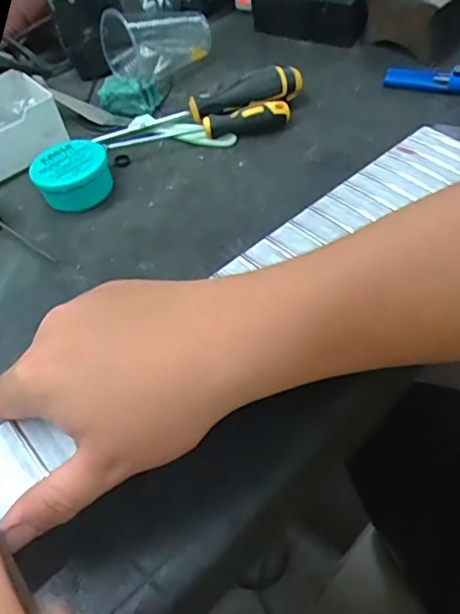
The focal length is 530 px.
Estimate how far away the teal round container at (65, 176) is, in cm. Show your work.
Endpoints: (29, 176), (112, 176)
Actual span ≈ 7.1 cm
Apparent span = 112 − 29 = 83 px
Distance = focal length × actual span / apparent span = 530 × 7.1 / 83 = 45.3 cm
